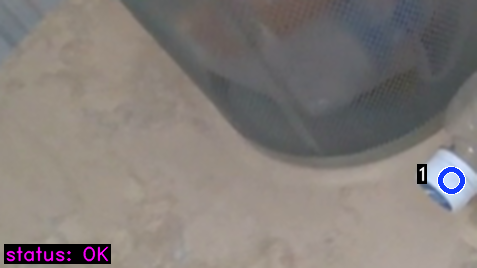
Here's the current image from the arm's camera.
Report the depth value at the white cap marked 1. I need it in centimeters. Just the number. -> 35.4
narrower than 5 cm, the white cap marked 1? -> Yes
